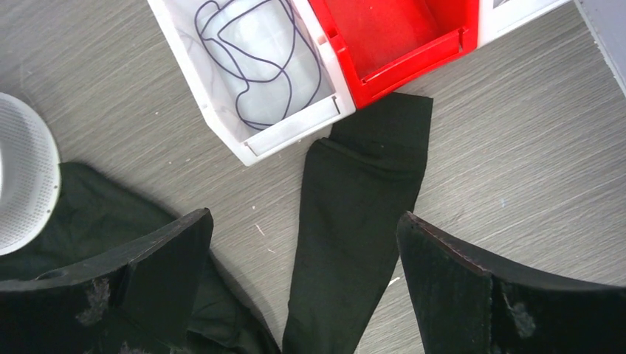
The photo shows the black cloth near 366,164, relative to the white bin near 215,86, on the right.
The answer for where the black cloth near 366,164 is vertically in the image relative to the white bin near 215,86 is down.
